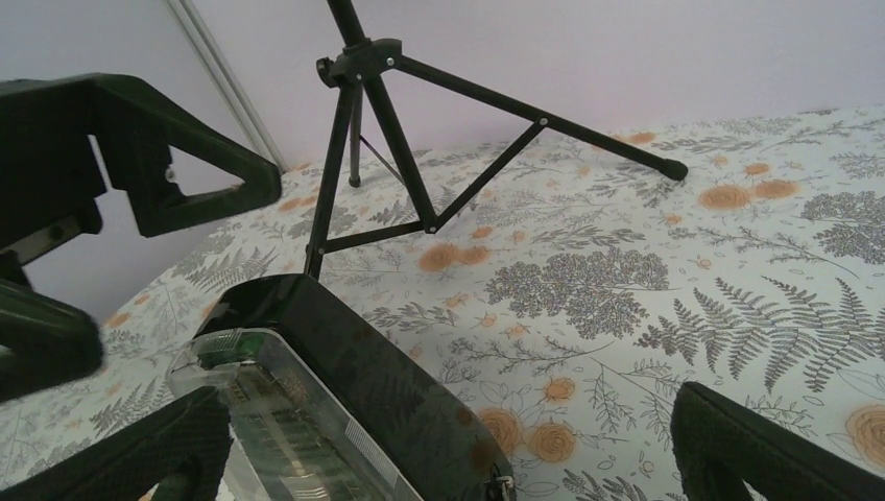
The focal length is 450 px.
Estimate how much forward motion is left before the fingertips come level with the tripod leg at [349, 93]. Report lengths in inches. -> Something like 12.6 inches.
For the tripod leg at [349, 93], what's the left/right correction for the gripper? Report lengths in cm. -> About 9.0 centimeters to the left, I think.
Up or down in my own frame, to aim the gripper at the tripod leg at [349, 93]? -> Shift up.
